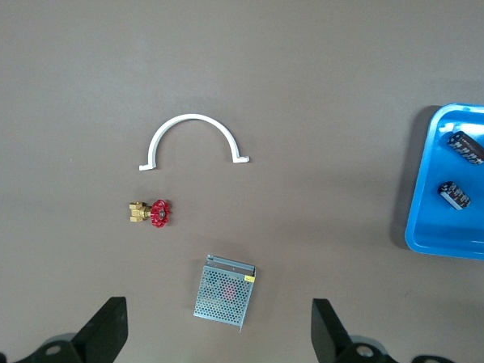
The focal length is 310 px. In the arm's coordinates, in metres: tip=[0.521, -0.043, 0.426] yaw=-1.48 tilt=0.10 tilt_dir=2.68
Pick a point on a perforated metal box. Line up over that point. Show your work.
Perforated metal box: pixel (228, 279)
Spot straight below the gripper: (245, 191)
Error right in the picture ≈ -0.033 m
Error up in the picture ≈ -0.164 m
Picture right, in the arm's axes = (cos(yaw), sin(yaw)) = (cos(-1.48), sin(-1.48)) = (0.091, -0.996)
Picture up, in the arm's axes = (-sin(yaw), cos(yaw)) = (0.996, 0.091)
Move = error right · picture right + error up · picture up = -0.033 · (0.091, -0.996) + (-0.164) · (0.996, 0.091) = (-0.166, 0.018) m
New position = tip + move = (0.521, -0.043) + (-0.166, 0.018) = (0.355, -0.025) m
Length of the move = √((-0.166)² + 0.018²) = 0.167 m
Lined up to begin with (within 0.02 m)? 0.167 ≥ 0.02, so no
